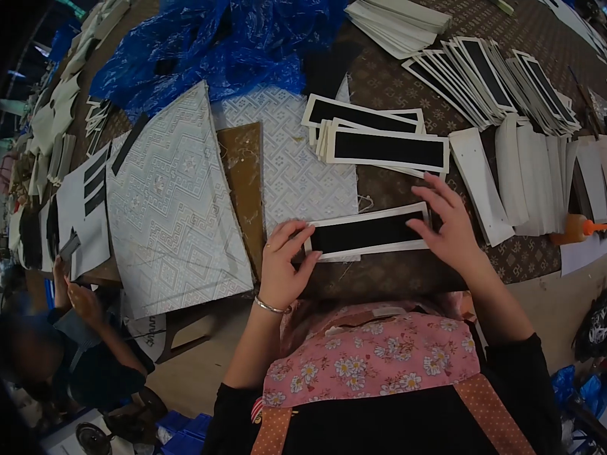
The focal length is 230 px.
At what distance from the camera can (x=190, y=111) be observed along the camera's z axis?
414 mm

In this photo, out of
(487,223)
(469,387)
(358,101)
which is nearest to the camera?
(469,387)

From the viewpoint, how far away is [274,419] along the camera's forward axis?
0.171 meters

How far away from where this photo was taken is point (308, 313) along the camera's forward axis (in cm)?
43.7

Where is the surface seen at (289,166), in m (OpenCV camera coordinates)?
(-0.025, -0.104, 0.395)

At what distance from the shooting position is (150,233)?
1.428 ft

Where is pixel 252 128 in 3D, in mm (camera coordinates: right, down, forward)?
(-98, -185, 404)

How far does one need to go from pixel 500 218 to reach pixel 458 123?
0.641 ft

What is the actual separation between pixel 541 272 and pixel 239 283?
629 mm

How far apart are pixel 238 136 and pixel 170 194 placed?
184 millimetres

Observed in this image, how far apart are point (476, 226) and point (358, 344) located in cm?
29.6

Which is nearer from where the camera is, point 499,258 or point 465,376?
point 465,376

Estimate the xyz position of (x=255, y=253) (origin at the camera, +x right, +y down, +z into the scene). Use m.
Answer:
(-0.084, 0.044, 0.395)

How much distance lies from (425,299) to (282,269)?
0.276 m

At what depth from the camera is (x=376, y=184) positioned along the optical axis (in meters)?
0.366

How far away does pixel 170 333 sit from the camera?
0.806 meters

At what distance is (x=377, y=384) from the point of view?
0.181m

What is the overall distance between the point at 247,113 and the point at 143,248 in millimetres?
372

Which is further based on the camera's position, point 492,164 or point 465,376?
point 492,164

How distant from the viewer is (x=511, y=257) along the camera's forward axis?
1.030ft

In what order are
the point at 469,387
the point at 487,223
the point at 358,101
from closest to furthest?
the point at 469,387 < the point at 487,223 < the point at 358,101

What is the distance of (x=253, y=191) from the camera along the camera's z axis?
0.398m
